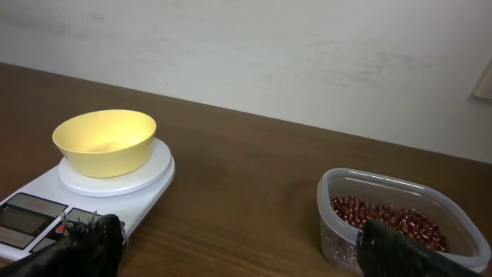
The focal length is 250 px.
(1) Where is the scale at (62, 191) left-right relative to the gripper fingers, and how far?
Options: 0.221 m right | 0.221 m left
Solution: 0.221 m left
(2) Is the bowl at (103, 139) leftwards compared to the claw?
Options: No | Yes
Solution: Yes
(3) Suppose you drive the end effector forward by 0.4 m. Would you still come up short of the bowl at (103, 139)?
Options: Yes | No
Solution: No
(4) How far back from the lens is the scale at (62, 191)?
Options: 0.300 m | 0.470 m
Solution: 0.300 m
